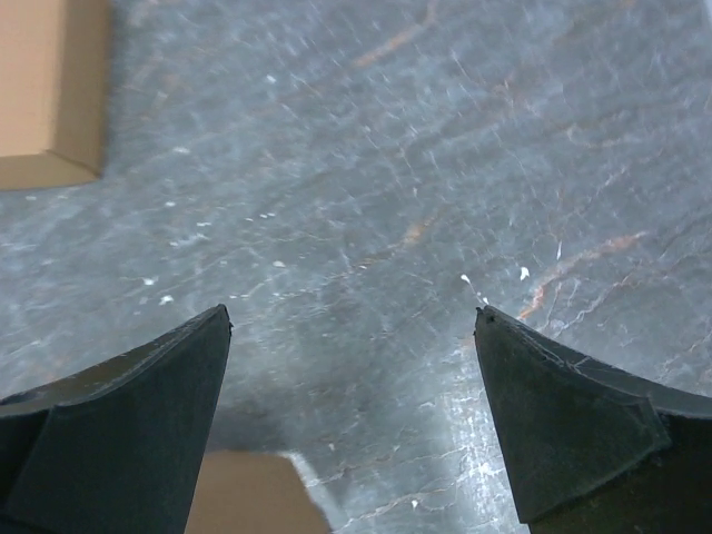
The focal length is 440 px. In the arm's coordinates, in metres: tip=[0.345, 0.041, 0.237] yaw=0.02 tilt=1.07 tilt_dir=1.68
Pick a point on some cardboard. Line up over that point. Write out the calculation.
Cardboard: at (52, 39)
Going straight down, the gripper lands at: (393, 332)
Offset right in the image ≈ -0.287 m
Offset up in the image ≈ 0.249 m
Image right, in the arm's axes = (cos(yaw), sin(yaw)) = (cos(0.02), sin(0.02)) = (1.000, 0.020)
Image up, in the arm's axes = (-sin(yaw), cos(yaw)) = (-0.020, 1.000)
Move = offset right × image right + offset up × image up = -0.287 × (1.000, 0.020) + 0.249 × (-0.020, 1.000) = (-0.292, 0.243) m
New position = tip + move = (0.345, 0.041) + (-0.292, 0.243) = (0.053, 0.284) m
Distance to move = √((-0.292)² + 0.243²) = 0.380 m
Already lined up (within 0.02 m)? 0.380 ≥ 0.02, so no
